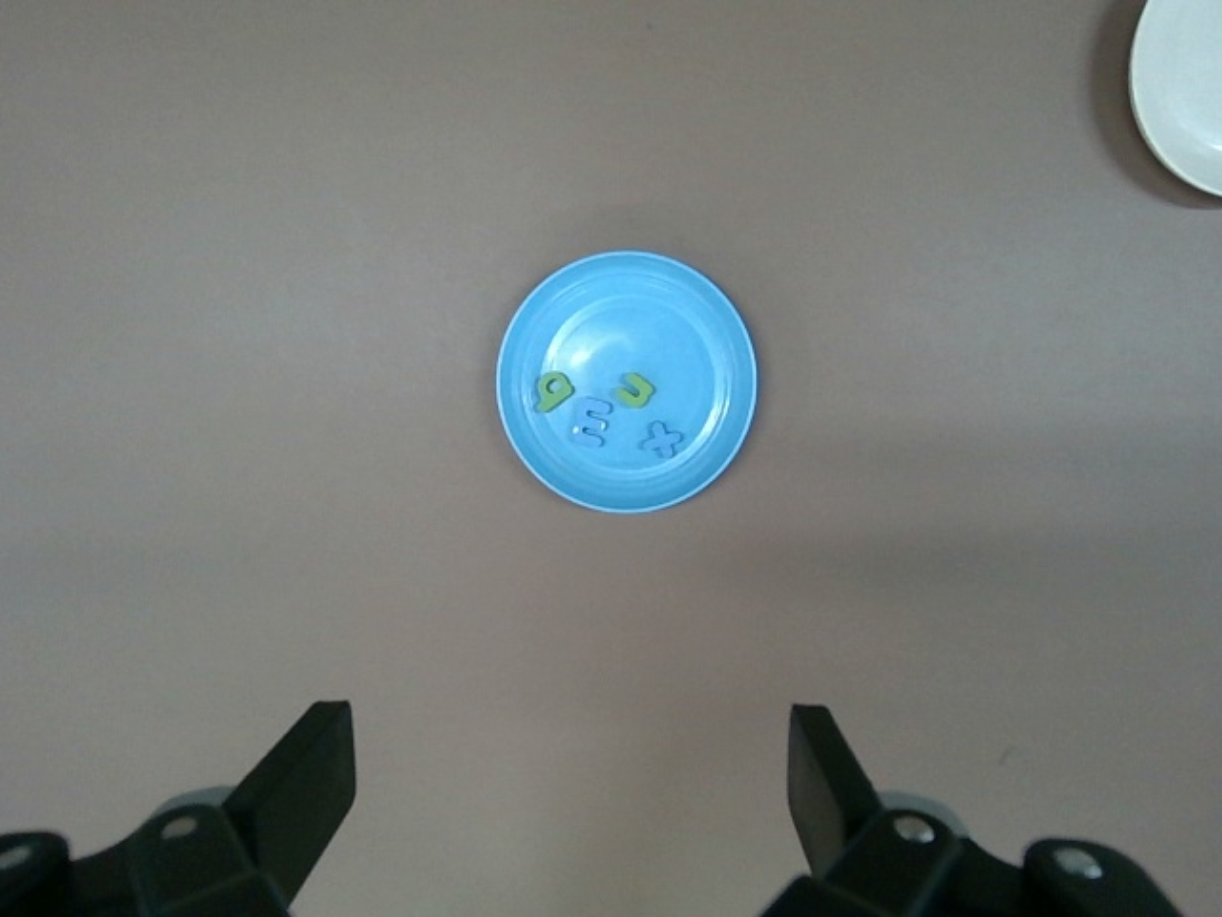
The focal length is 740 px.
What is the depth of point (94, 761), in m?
0.651
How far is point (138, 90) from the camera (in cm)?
57.7
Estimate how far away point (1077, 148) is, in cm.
55.7
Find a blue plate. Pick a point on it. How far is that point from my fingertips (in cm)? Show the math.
Where the fingertips would meet: pixel (570, 746), depth ≈ 16.4 cm
Blue plate: pixel (625, 367), depth ≈ 58.4 cm
Ahead = object depth − fingertip depth = 58.4 − 16.4 = 42.0 cm
Right of the fingertips ≈ 1.7 cm
Down from the fingertips ≈ -14.0 cm
Distance = √(ahead² + right² + down²) = √(42.0² + 1.7² + (-14.0)²) = 44.3 cm
